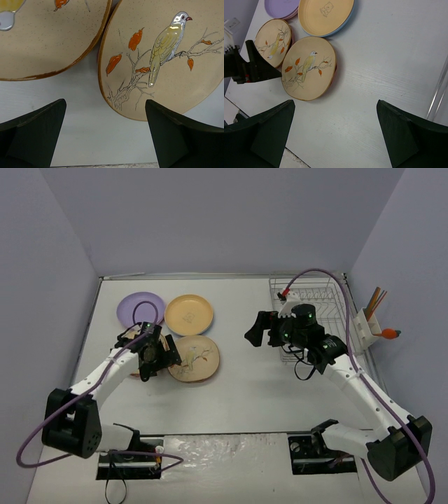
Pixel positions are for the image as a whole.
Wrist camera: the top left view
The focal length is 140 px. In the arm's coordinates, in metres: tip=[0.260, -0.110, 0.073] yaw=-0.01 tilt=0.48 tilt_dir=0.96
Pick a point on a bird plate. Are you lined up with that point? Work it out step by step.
Bird plate: at (168, 59)
Going straight down, the gripper lands at: (100, 91)
Error right in the image: about 0.098 m
Error up in the image: about 0.028 m
Image right, in the arm's axes = (cos(yaw), sin(yaw)) = (cos(-0.01), sin(-0.01)) = (1.000, -0.010)
Image up, in the arm's axes = (-sin(yaw), cos(yaw)) = (0.010, 1.000)
Move = error right * image right + error up * image up = 0.098 * (1.000, -0.010) + 0.028 * (0.010, 1.000) = (0.098, 0.027) m
New position = tip + move = (0.260, -0.110) + (0.098, 0.027) = (0.358, -0.083) m
Length of the move = sqrt(0.098^2 + 0.027^2) = 0.102 m
Lined up (within 0.02 m)? 0.102 >= 0.02, so no
